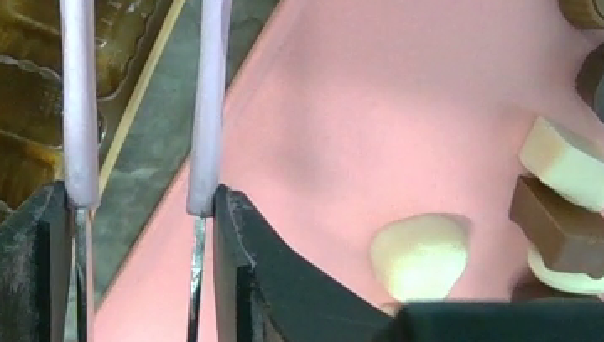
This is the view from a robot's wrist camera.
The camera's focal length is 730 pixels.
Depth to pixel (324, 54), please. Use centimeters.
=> 24 cm
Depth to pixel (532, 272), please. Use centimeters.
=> 28 cm
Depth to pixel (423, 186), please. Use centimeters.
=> 26 cm
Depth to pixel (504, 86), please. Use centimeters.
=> 26 cm
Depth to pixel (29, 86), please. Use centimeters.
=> 21 cm
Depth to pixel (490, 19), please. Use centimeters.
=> 25 cm
